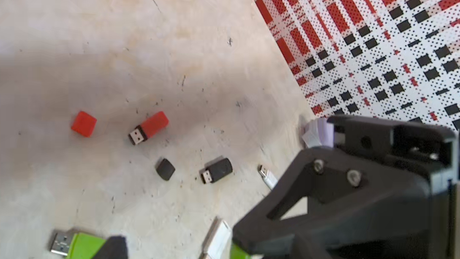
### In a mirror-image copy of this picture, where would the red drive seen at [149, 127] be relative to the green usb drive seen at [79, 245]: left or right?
left

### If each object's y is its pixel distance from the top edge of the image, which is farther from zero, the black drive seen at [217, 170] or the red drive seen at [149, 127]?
the black drive

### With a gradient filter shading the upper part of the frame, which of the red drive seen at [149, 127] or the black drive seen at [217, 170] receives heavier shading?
the red drive

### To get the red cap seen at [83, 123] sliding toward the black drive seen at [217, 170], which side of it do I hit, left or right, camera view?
left

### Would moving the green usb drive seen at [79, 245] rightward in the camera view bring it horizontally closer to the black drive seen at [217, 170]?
yes

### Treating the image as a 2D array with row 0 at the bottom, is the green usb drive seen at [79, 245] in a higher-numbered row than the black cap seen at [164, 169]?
no

